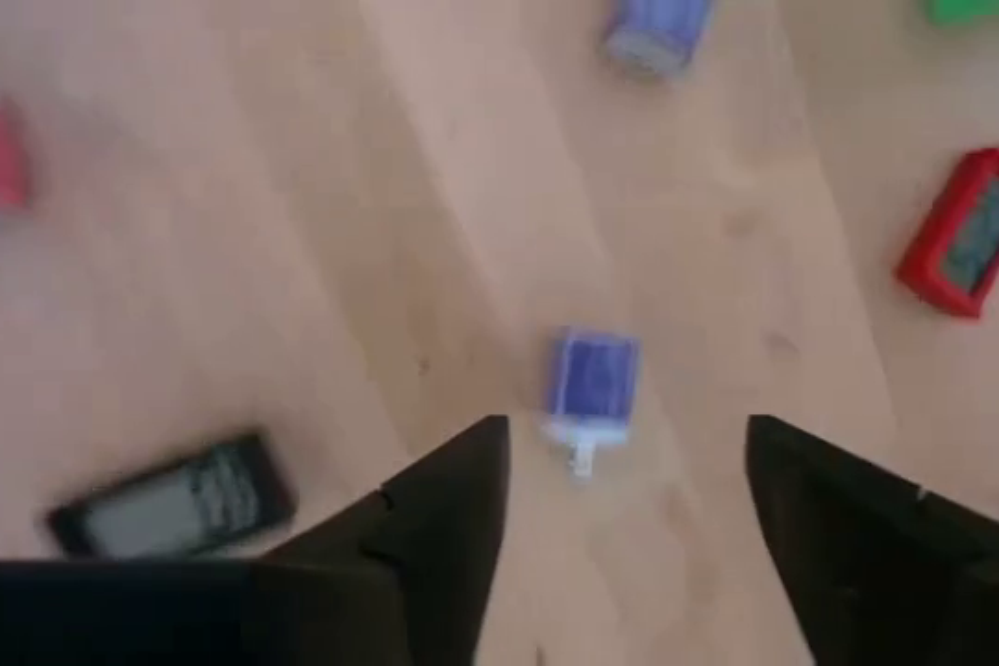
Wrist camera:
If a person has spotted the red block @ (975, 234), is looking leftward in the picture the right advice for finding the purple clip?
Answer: Yes.
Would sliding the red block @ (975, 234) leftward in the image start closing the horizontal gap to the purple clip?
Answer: Yes.
